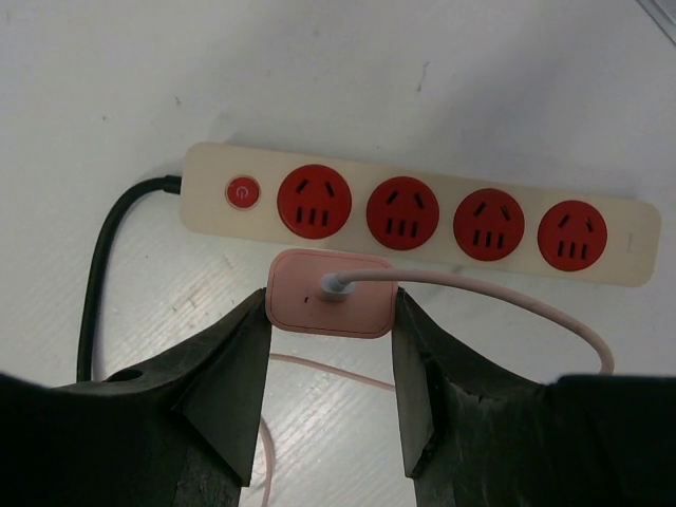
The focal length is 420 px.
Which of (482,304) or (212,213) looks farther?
(482,304)

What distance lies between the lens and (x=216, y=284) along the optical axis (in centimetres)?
23.6

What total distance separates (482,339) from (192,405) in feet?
0.678

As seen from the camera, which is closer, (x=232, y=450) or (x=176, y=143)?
(x=232, y=450)

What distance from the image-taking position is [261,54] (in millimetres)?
229

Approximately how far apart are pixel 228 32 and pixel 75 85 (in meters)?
0.089

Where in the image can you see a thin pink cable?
[507, 298]

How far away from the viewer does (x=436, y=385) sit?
2.87 inches

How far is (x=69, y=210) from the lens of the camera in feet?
0.751

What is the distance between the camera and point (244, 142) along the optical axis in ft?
0.760

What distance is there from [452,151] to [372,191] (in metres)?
0.063

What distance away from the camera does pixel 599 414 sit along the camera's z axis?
0.106 feet

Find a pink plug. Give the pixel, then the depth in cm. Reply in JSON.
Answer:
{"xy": [331, 295], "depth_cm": 12.8}

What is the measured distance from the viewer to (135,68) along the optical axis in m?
0.226

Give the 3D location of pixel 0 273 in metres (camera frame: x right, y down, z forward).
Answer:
(-0.193, 0.012, 0.229)

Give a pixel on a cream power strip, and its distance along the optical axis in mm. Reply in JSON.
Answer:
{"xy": [423, 180], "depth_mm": 210}

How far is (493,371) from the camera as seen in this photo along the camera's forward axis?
8.0 cm

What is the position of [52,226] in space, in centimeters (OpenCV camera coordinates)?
(-16.4, -1.4, 22.9)

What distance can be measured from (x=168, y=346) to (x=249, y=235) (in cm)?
8.8

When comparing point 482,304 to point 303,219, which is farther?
point 482,304
